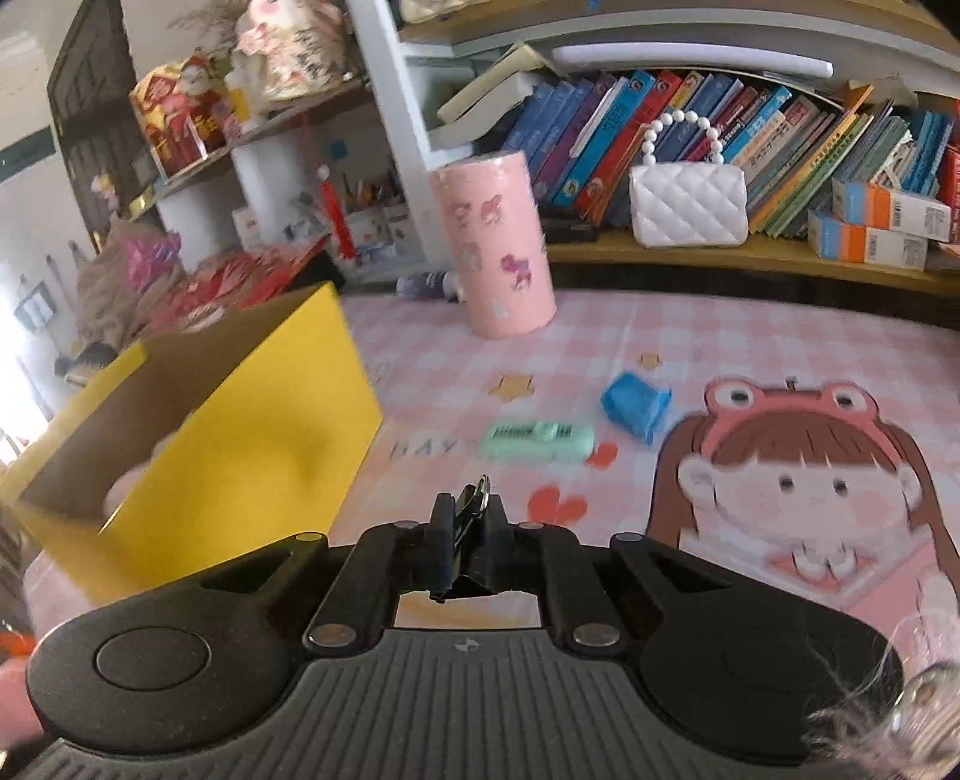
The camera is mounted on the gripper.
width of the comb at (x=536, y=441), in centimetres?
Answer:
2.5
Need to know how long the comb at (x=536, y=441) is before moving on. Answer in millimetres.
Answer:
72
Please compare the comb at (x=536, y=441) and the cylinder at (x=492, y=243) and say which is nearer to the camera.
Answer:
comb
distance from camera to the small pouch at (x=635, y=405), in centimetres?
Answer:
26.6
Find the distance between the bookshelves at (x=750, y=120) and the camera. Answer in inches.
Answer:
13.0
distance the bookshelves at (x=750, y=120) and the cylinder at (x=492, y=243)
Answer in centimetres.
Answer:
32.0
